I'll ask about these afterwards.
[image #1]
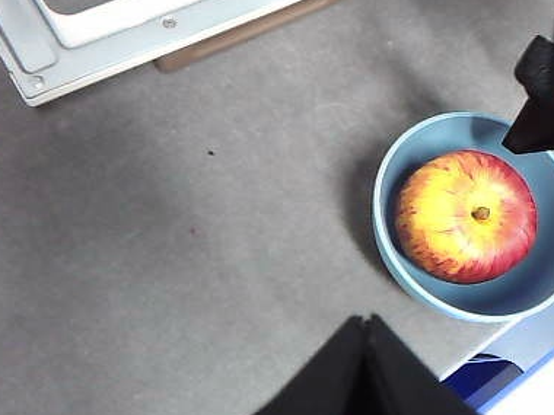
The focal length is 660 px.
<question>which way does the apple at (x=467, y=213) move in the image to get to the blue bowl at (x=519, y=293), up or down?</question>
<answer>Down</answer>
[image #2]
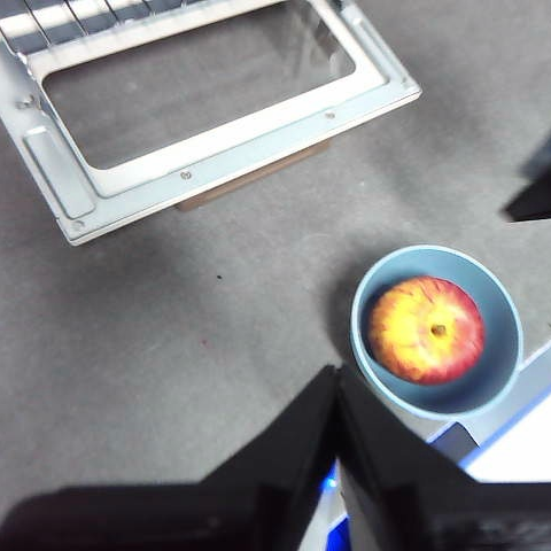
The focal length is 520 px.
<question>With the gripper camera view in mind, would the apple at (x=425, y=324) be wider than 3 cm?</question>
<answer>Yep</answer>
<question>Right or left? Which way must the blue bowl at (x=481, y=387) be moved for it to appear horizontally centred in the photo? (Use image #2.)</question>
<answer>Left</answer>
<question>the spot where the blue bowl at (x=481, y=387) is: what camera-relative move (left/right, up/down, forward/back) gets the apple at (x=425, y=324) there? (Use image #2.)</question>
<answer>Right 4.1 cm; down 4.5 cm; forward 1.9 cm</answer>
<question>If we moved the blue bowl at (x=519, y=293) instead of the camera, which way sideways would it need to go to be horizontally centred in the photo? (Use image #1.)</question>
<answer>Left</answer>
